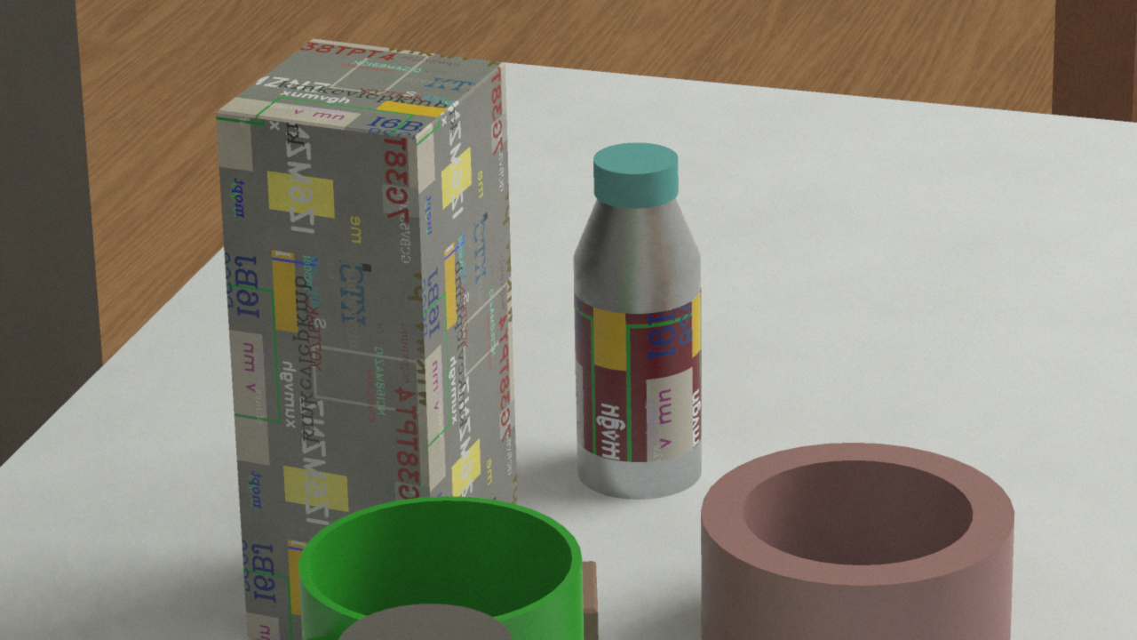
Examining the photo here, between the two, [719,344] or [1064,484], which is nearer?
[1064,484]

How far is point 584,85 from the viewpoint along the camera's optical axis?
69.43 inches

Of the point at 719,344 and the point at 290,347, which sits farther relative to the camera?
the point at 719,344

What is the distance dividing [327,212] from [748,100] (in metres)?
0.56

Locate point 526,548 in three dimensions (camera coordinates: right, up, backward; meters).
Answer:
(-0.013, -0.071, -1.194)

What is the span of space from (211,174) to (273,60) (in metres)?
0.35

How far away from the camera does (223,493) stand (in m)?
1.39

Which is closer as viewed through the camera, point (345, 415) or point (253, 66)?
point (345, 415)

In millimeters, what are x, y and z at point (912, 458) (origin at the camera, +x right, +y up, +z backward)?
(117, -47, -1298)

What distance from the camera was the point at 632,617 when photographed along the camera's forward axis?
4.262 ft

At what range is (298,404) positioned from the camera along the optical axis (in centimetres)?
124.5

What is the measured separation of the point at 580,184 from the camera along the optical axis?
1654 mm

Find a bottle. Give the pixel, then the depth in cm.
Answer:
(638,330), 135.2 cm

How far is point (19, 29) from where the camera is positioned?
180.9 cm

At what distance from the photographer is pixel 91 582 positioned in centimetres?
132.9

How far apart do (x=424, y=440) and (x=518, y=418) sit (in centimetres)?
21.3

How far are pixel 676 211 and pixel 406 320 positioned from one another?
16.7 centimetres

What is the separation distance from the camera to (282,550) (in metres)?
1.27
